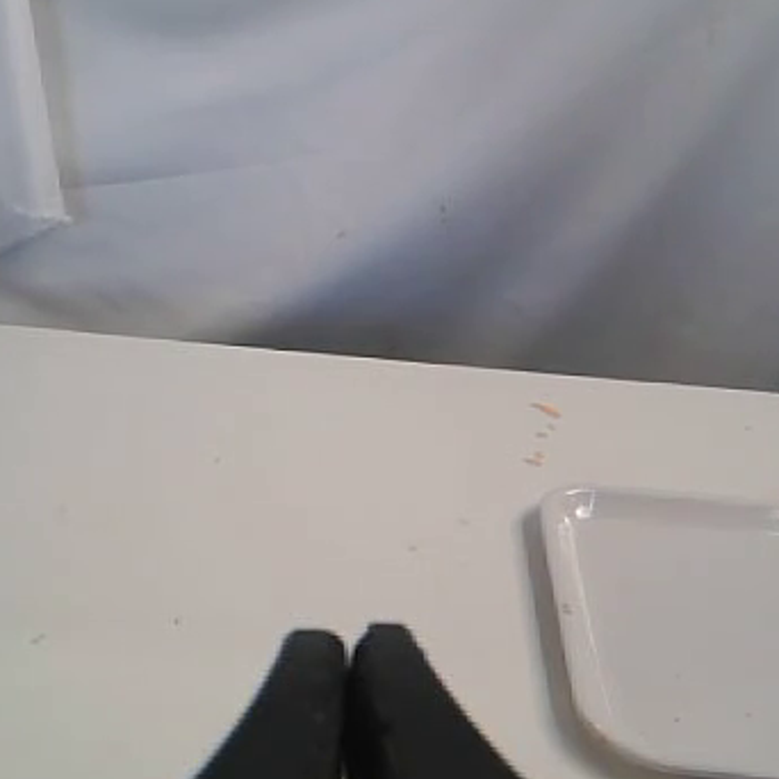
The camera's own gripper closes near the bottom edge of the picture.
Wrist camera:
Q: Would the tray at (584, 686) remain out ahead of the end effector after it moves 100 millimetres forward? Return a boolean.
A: true
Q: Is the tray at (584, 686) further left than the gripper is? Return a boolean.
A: false
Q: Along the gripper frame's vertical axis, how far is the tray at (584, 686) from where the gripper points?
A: 167 millimetres down
